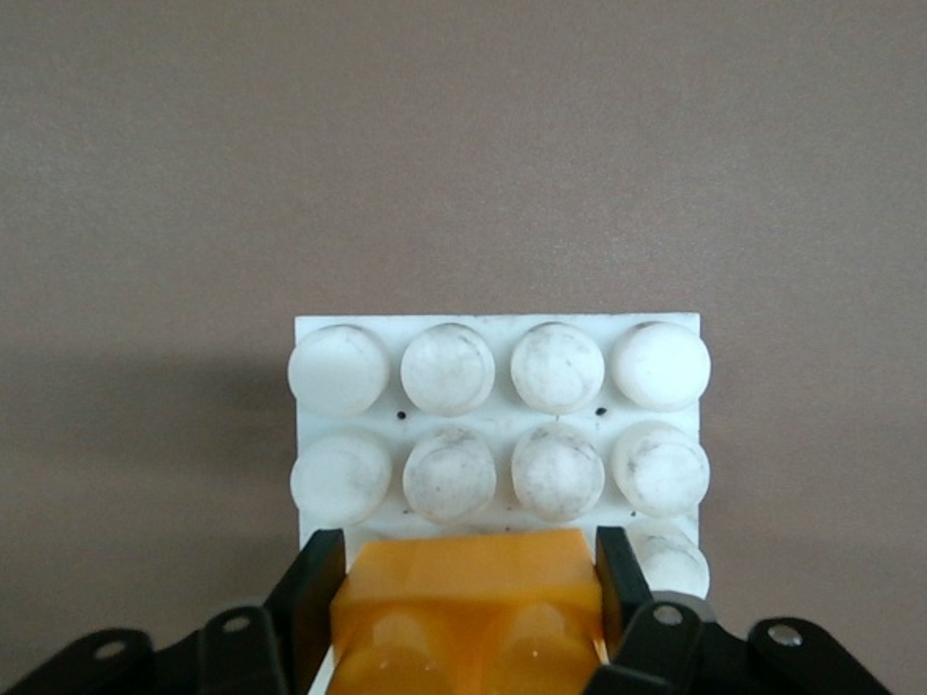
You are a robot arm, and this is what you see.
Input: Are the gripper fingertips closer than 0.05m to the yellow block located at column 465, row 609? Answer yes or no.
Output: Yes.
